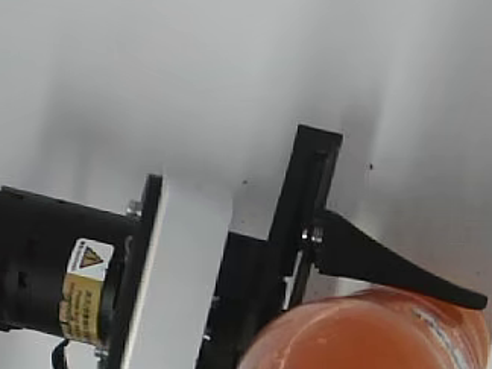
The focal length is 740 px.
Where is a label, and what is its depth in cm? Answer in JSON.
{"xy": [79, 312], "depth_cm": 34.8}
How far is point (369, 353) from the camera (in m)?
0.223
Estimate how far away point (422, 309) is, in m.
0.292
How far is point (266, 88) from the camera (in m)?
0.436
